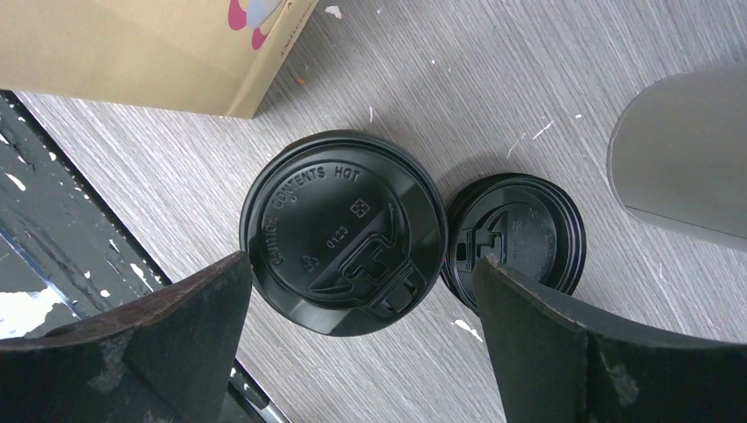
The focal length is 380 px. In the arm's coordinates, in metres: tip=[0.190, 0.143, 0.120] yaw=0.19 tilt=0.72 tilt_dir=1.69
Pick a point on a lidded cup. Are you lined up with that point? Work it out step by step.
Lidded cup: at (342, 231)
Where the gripper would land if it went straight down: (360, 258)
Gap right in the image: about -0.007 m
Gap up in the image: about 0.012 m
Image right, in the arm's axes = (cos(yaw), sin(yaw)) = (cos(0.19), sin(0.19)) = (0.982, 0.189)
Image up, in the arm's axes = (-sin(yaw), cos(yaw)) = (-0.189, 0.982)
Move = gap right * image right + gap up * image up = -0.007 * (0.982, 0.189) + 0.012 * (-0.189, 0.982) = (-0.009, 0.010) m
Target = tip + move = (0.190, 0.143) + (-0.009, 0.010) = (0.181, 0.153) m
Length of the move = sqrt((-0.009)^2 + 0.010^2) = 0.013 m
Lined up (within 0.02 m)? 0.013 < 0.02, so yes
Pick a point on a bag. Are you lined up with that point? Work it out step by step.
Bag: at (132, 44)
Where the gripper would land if it went straight down: (360, 258)
Gap right in the image: about -0.053 m
Gap up in the image: about 0.066 m
Image right, in the arm's axes = (cos(yaw), sin(yaw)) = (cos(0.19), sin(0.19)) = (0.982, 0.189)
Image up, in the arm's axes = (-sin(yaw), cos(yaw)) = (-0.189, 0.982)
Move = gap right * image right + gap up * image up = -0.053 * (0.982, 0.189) + 0.066 * (-0.189, 0.982) = (-0.065, 0.055) m
Target = tip + move = (0.190, 0.143) + (-0.065, 0.055) = (0.125, 0.198) m
Length of the move = sqrt((-0.065)^2 + 0.055^2) = 0.085 m
Lined up (within 0.02 m)? 0.085 >= 0.02, so no
